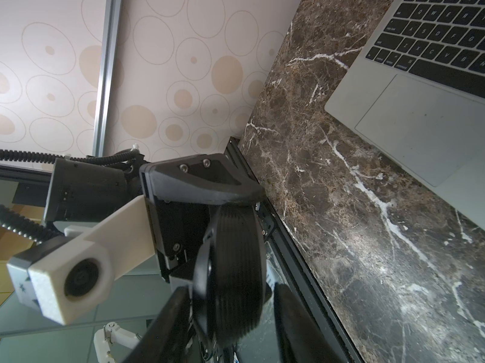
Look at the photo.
Horizontal side of the keyboard located at column 455, row 42 where the fingertips appear: left
The gripper lines up with the silver-grey laptop located at column 427, row 95 by moving to the right.
